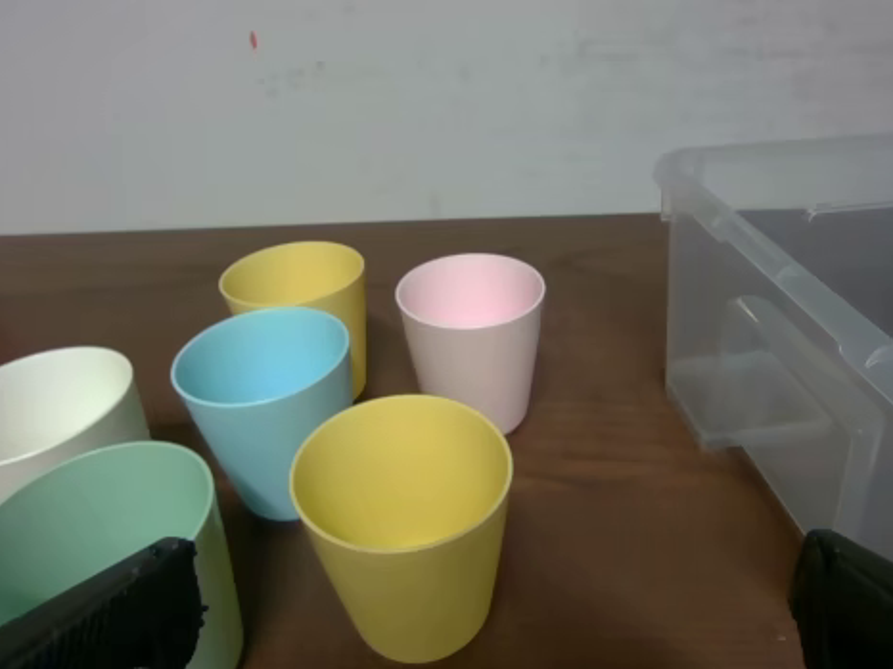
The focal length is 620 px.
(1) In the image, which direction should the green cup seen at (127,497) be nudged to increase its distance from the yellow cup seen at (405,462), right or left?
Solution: left
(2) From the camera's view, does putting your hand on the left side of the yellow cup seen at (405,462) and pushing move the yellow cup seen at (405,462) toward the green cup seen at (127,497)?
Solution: no
